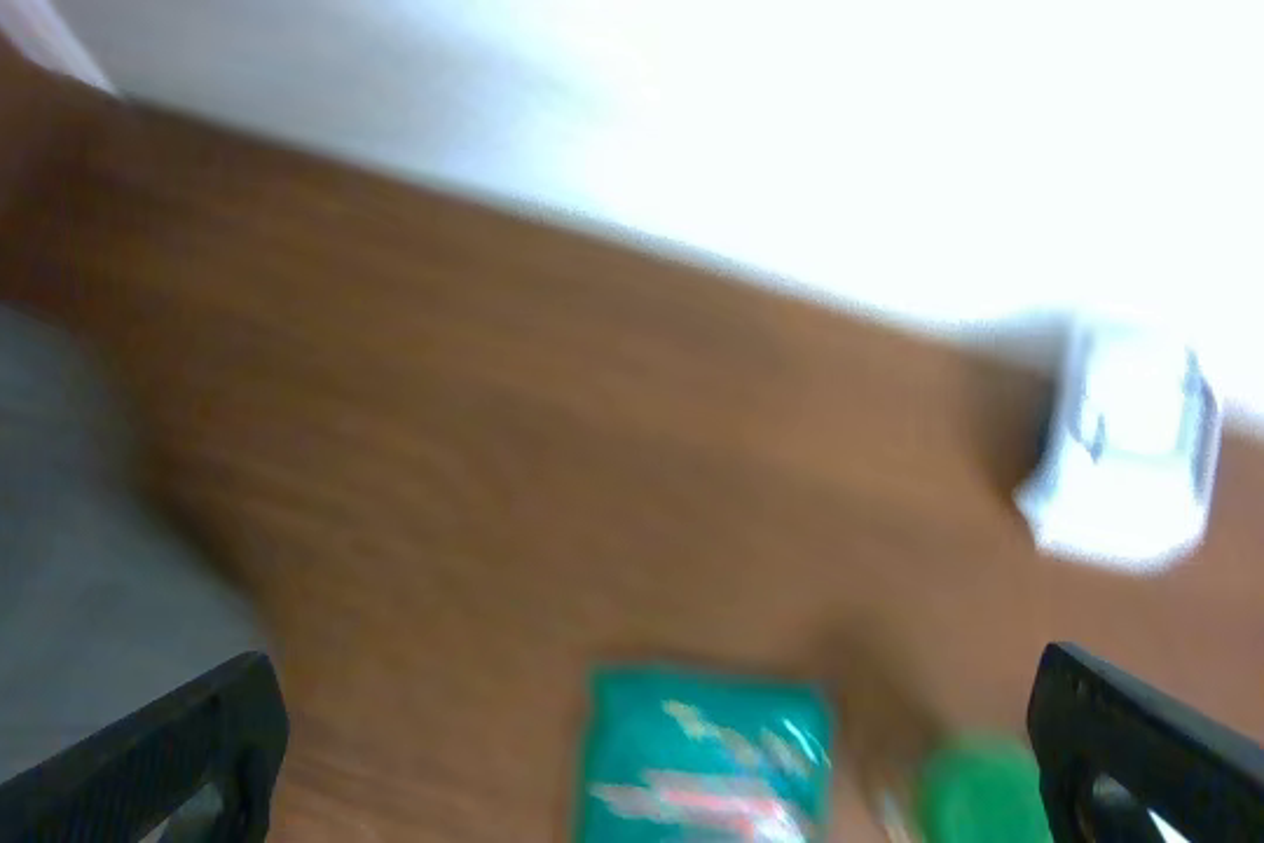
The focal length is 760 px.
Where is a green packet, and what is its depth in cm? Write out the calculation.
Location: (710, 745)
Endpoints: (586, 754), (827, 754)
Size in pixels = 827 - 586 = 241 px
True size ≈ 13.7 cm
Distance = focal length · true size / size in pixels = 760 · 13.7 / 241 = 43.2 cm
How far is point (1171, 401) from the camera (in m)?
0.48
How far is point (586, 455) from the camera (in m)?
0.52
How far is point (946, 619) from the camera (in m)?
0.49
